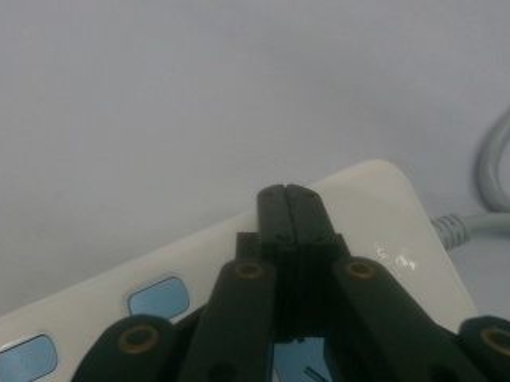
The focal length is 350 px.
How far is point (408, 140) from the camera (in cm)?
15.7
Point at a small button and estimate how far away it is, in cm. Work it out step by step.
Location: (161, 300)
Endpoints: (131, 314), (185, 291)
Size in the image = √((185 − 131)² + (314 − 291)²) = 59 px
Physical size ≈ 1.8 cm
Distance from the camera = focal length × physical size ÷ size in the image = 350 × 1.8 ÷ 59 = 10.7 cm
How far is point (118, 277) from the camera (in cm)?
11.0
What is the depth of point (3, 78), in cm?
15.3
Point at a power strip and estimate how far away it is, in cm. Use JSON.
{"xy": [32, 344], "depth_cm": 10.4}
